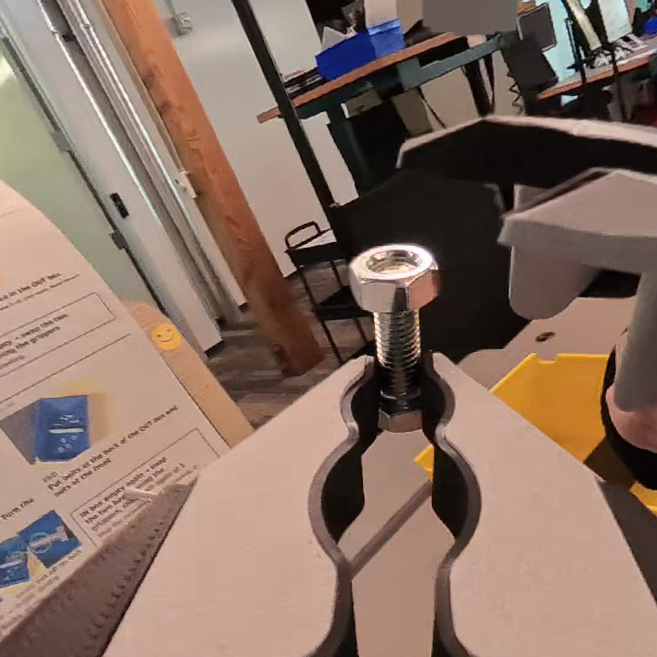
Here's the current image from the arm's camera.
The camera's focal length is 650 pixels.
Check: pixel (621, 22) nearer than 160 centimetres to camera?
no
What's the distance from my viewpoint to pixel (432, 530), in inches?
26.0 inches
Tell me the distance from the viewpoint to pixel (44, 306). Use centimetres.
58.1 centimetres
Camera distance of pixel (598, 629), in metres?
0.066 metres
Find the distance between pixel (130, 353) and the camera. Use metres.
0.595 metres
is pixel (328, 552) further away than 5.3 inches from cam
no
